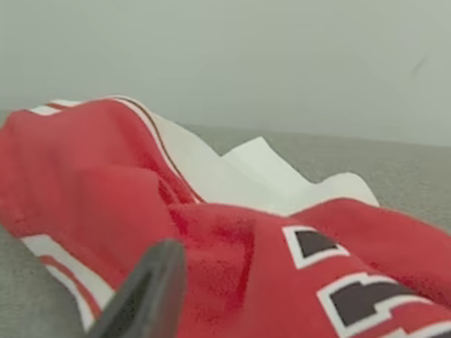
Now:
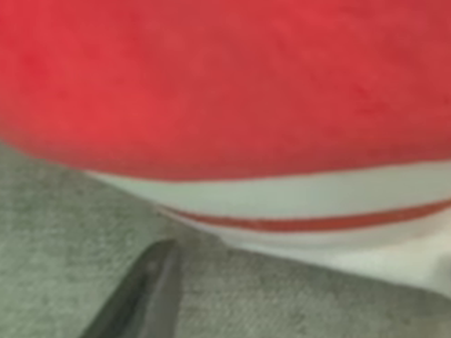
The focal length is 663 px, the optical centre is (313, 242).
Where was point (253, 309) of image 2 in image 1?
out of view
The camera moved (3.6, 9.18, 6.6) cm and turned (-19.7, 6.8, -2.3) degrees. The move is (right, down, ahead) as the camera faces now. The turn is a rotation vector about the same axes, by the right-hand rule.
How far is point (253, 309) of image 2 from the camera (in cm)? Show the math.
Same point in image 1: out of view, so can't triangulate
Estimated depth ≈ 10.4 cm
